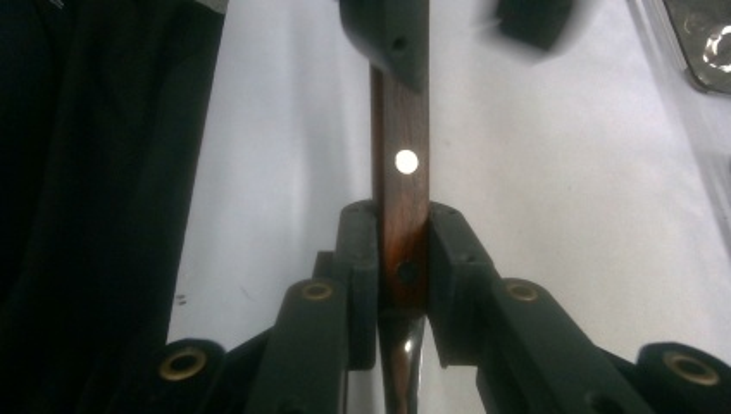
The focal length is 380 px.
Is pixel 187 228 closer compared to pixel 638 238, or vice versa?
pixel 187 228

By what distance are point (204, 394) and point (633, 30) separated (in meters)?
0.27

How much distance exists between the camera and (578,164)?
16.3 centimetres

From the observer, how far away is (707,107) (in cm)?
20.1

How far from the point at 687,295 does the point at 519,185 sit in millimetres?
84

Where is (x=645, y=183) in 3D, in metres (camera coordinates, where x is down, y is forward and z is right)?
(-0.011, 0.169, 0.128)

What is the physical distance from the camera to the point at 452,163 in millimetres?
145

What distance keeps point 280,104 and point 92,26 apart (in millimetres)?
136

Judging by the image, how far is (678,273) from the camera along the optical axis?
15.6 centimetres

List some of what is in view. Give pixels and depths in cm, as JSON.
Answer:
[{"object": "brown wooden handle", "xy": [400, 130], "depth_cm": 8.5}]

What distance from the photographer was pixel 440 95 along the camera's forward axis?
0.510 feet

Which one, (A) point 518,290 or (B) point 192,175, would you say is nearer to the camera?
(A) point 518,290

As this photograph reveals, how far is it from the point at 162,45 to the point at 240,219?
136mm

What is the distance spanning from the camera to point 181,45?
0.20m

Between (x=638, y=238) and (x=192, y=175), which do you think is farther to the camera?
(x=638, y=238)

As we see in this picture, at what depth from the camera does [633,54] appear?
0.659 ft

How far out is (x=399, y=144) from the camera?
8.5 centimetres

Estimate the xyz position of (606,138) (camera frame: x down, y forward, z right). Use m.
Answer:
(-0.032, 0.173, 0.112)
